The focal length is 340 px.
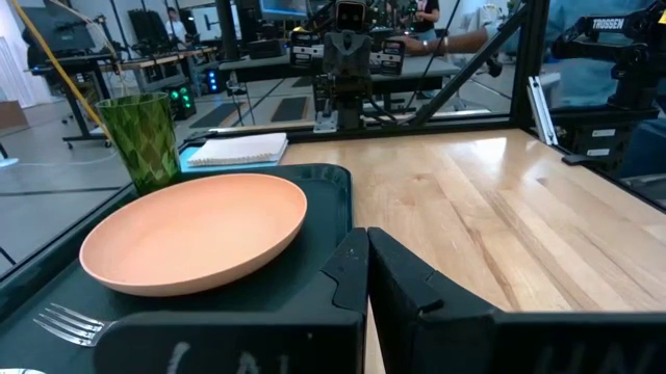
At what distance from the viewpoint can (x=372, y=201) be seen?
0.47 metres

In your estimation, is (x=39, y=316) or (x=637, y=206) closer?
(x=39, y=316)

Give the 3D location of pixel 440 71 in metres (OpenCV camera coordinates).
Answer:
(0.332, -0.380, 1.064)

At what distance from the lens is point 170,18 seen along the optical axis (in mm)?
4731

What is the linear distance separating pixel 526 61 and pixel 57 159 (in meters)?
4.68

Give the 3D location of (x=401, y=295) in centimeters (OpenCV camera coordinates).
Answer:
(1.3, 2.1, 6.7)

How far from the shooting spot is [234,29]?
111.9cm

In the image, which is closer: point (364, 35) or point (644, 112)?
point (364, 35)

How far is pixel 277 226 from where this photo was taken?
0.41m

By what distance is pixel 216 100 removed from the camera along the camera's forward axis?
5.48 metres

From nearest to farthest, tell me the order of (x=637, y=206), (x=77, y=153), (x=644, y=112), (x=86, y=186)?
(x=637, y=206), (x=644, y=112), (x=86, y=186), (x=77, y=153)

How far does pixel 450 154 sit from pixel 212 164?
1.439ft

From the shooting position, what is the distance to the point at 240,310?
30.7cm

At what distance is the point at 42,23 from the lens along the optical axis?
3.82 m

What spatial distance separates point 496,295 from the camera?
29.5 cm

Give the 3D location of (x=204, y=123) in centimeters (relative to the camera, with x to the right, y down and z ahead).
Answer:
(-168.1, -87.0, 430.3)

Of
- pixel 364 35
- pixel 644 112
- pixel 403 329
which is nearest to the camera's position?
pixel 403 329

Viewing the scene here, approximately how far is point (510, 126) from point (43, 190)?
370.7 centimetres

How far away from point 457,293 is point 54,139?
19.424 feet

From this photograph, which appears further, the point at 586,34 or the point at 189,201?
the point at 586,34

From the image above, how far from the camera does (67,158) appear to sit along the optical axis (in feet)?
12.34

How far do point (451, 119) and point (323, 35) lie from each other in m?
0.35

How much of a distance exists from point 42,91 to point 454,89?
634.6 cm
